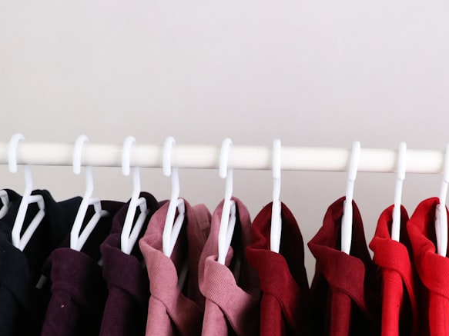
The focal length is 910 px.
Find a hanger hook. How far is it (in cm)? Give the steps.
Location: (276, 197)
Edge pixels: (276, 139), (276, 252)
Size in pixels = 252 − 139 = 113 px
Real size ≈ 12.9 cm
Distance = focal length × real size ÷ size in pixels = 910 × 12.9 ÷ 113 = 103.9 cm
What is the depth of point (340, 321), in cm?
96.7
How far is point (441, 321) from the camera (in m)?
0.964
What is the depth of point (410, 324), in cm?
107.7
